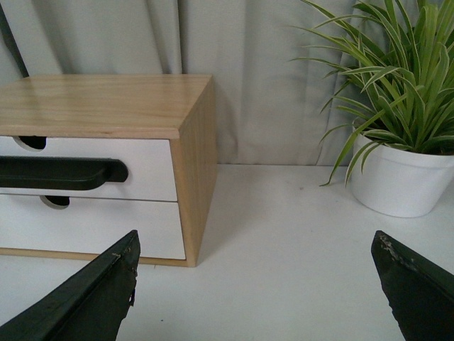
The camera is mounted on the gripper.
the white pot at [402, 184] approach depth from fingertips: 30.6 cm
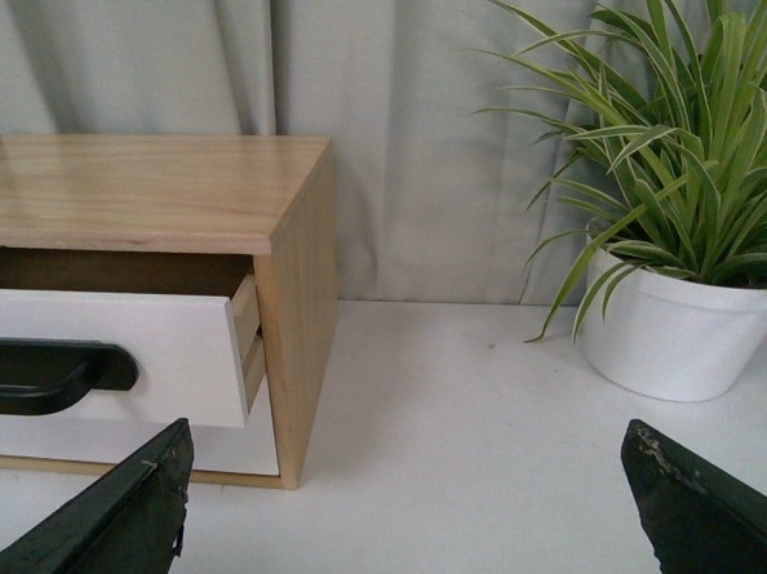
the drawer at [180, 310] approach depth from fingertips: 14.0 cm
